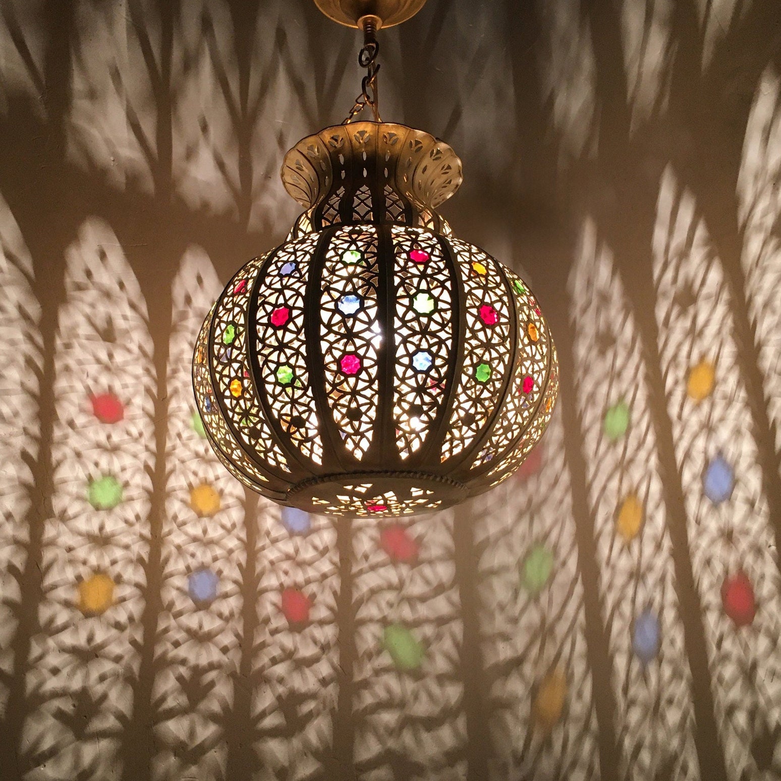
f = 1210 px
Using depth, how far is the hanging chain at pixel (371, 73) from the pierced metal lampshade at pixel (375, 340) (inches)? 12.6 inches
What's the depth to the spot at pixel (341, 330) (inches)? 33.4 inches
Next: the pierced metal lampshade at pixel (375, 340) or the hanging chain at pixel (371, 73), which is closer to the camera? the pierced metal lampshade
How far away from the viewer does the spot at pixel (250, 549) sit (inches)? 48.3 inches
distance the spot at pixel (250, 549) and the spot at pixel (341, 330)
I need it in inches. 17.4 inches
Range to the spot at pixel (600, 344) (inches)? 45.9 inches
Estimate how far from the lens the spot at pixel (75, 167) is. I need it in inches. 49.8 inches
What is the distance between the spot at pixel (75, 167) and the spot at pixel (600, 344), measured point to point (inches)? 22.6 inches
